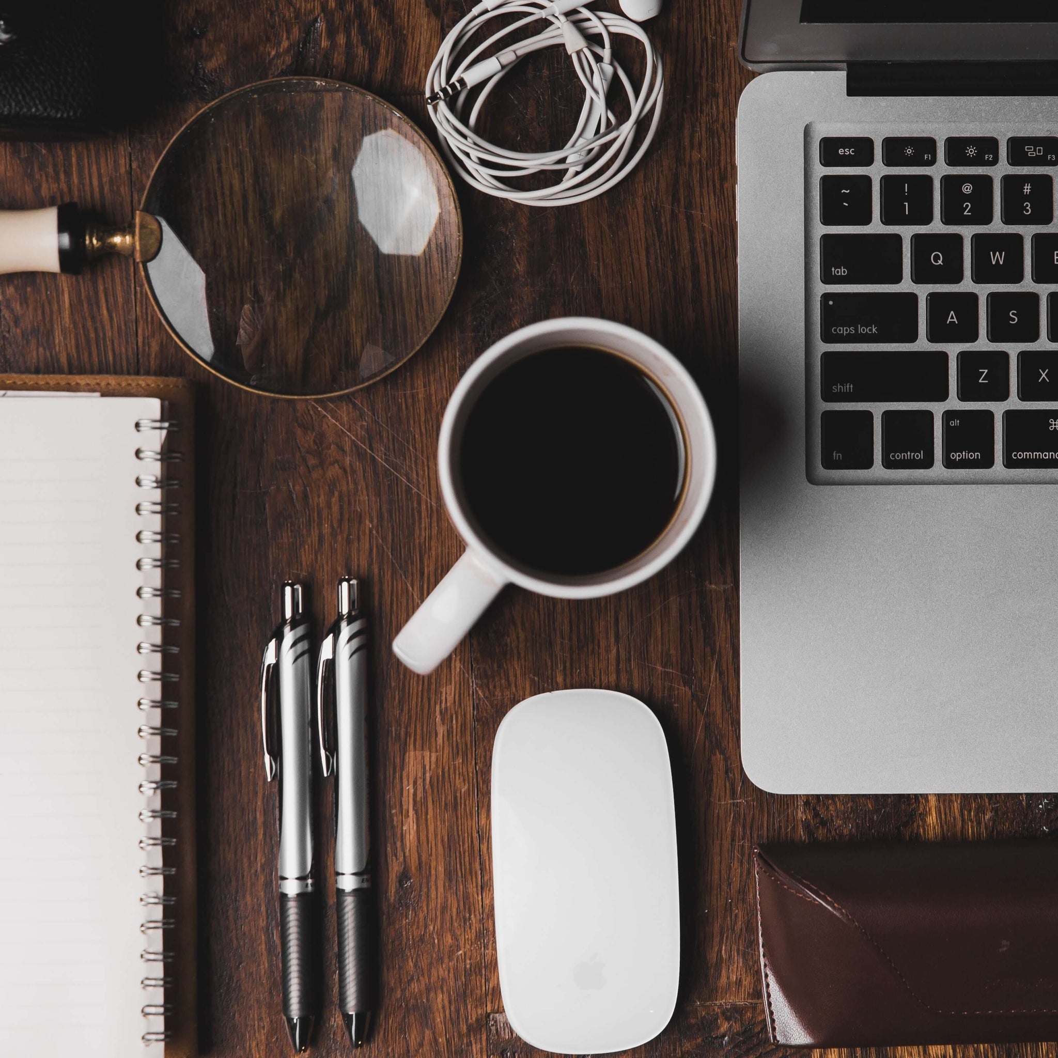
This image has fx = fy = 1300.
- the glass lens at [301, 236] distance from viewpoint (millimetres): 412
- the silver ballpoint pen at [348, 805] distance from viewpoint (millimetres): 409
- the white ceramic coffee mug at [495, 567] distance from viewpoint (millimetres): 361
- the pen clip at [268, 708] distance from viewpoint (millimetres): 413
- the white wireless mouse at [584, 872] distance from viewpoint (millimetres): 401
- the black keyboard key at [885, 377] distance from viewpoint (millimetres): 398
